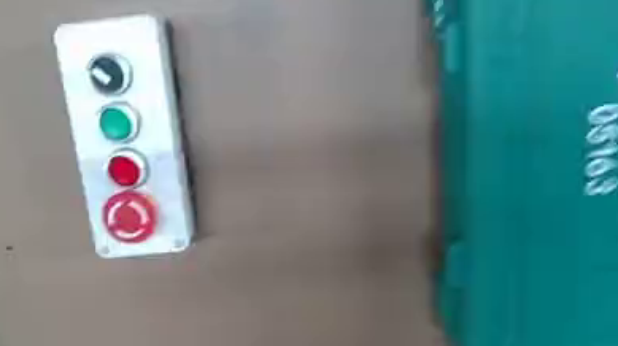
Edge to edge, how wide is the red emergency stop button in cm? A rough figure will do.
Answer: 4
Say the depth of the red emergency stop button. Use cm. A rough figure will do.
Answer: 44
